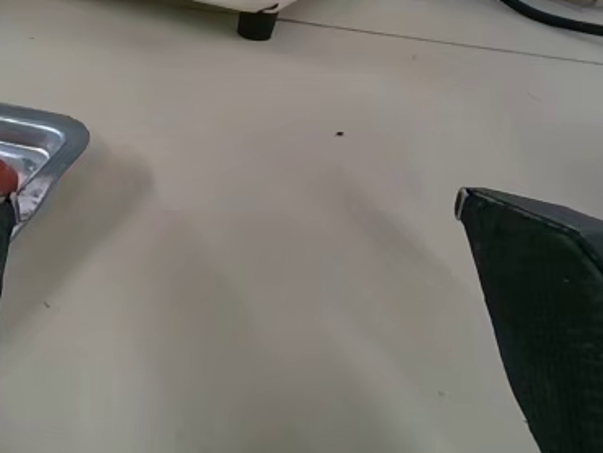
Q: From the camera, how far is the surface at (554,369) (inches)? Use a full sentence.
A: The camera sees the surface at (554,369) at a depth of 3.2 in.
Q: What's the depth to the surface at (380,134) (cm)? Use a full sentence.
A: In this image, the depth of the surface at (380,134) is roughly 24.1 cm.
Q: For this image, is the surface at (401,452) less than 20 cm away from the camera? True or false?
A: True.
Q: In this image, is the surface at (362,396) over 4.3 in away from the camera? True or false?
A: True.
